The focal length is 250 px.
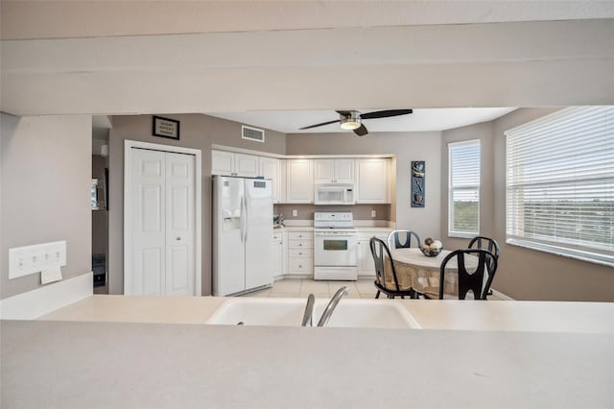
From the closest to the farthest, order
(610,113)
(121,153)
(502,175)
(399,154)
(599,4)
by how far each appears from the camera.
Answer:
1. (599,4)
2. (610,113)
3. (121,153)
4. (502,175)
5. (399,154)

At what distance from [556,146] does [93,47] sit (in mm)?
3825

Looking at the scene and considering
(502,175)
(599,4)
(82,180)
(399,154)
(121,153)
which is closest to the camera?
(599,4)

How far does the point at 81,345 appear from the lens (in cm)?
43

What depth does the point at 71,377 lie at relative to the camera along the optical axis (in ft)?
1.14

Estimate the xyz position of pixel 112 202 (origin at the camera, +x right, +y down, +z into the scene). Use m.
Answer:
(-2.15, -0.03, 2.76)

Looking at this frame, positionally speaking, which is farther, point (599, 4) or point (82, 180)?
point (82, 180)

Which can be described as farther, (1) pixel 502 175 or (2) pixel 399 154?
(2) pixel 399 154

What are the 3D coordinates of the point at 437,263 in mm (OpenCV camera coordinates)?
(1220, 550, 2316)

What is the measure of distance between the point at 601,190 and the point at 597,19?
9.17ft

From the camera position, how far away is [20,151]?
83 cm

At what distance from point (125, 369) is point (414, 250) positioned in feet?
10.3

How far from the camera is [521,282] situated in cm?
306

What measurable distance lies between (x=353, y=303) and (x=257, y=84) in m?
1.07

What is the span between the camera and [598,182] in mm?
2240

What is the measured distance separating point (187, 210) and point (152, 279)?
914 millimetres

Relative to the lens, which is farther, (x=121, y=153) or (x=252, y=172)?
(x=252, y=172)

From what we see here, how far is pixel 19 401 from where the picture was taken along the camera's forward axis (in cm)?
31

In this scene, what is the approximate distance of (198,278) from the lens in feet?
10.8

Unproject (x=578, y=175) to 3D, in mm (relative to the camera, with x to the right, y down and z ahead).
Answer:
(2637, -284, 2410)

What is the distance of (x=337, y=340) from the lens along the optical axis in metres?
0.45

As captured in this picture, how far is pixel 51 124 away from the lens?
938mm

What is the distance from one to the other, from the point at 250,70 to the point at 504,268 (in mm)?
4132
